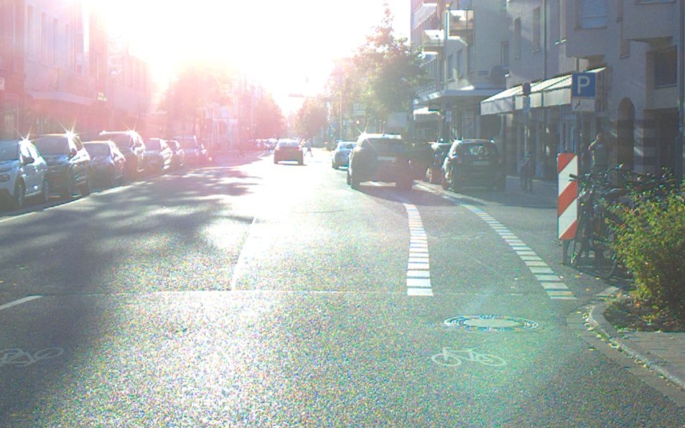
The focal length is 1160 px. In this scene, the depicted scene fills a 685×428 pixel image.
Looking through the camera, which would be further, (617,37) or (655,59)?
(617,37)

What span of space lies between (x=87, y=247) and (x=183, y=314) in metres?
6.27

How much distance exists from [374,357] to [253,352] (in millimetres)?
849

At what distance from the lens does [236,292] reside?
37.5 feet

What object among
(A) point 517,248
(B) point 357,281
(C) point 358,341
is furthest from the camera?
(A) point 517,248

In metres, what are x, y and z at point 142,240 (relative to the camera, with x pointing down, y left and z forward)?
(0.37, 2.89, 16.90)

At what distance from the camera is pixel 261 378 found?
7364 millimetres

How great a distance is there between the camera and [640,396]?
6982 mm

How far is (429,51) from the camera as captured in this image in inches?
2907

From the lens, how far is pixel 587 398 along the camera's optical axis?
22.8 feet

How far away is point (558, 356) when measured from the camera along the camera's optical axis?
329 inches

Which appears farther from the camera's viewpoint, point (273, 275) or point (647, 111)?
point (647, 111)

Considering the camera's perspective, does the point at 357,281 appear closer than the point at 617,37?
Yes

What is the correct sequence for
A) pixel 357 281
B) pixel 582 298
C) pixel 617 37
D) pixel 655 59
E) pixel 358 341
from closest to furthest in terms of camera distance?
pixel 358 341 < pixel 582 298 < pixel 357 281 < pixel 655 59 < pixel 617 37

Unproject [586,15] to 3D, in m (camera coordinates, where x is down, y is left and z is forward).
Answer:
(-6.02, -7.77, 36.47)

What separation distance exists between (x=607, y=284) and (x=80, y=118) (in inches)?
1831

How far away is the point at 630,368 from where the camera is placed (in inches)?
311

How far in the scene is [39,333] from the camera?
30.6 feet

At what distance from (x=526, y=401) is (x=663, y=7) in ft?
80.1

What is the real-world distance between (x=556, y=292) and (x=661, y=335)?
8.61 feet

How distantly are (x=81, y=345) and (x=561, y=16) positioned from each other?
35.0m

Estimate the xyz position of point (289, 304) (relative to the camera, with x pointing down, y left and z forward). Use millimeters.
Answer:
(766, 473, 10514)

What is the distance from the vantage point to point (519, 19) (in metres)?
49.3
